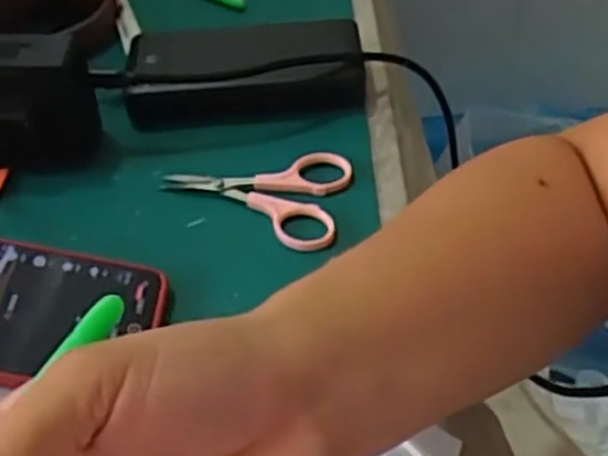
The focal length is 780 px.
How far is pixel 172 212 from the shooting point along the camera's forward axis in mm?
453

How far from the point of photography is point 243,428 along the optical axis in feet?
0.68

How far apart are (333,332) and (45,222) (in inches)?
10.62

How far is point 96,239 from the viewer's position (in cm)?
44.4

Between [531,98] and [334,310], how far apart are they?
114.4 cm

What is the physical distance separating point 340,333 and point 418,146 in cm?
49.5

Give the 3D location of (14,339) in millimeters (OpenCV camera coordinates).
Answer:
(-137, 53, 369)

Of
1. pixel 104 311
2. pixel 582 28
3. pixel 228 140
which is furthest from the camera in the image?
pixel 582 28

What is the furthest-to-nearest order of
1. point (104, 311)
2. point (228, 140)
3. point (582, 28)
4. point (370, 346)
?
1. point (582, 28)
2. point (228, 140)
3. point (370, 346)
4. point (104, 311)

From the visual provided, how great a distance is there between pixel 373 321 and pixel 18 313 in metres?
0.21

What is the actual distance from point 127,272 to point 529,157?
0.21 metres

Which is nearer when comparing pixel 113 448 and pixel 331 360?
pixel 113 448

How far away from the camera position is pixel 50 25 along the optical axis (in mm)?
556

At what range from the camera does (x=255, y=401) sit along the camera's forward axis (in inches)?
8.18

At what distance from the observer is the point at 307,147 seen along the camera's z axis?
481 millimetres

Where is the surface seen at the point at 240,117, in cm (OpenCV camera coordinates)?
(-4.1, -7.1, 50.2)

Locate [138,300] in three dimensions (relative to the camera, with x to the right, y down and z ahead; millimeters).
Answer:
(-84, 37, 397)

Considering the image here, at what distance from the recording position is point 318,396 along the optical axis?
0.727 ft

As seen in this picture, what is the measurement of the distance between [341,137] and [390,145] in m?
0.03

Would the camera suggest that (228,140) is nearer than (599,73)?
Yes

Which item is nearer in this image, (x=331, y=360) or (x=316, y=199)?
(x=331, y=360)

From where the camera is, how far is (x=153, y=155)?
48.8 centimetres

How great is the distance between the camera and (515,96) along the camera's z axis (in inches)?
50.27
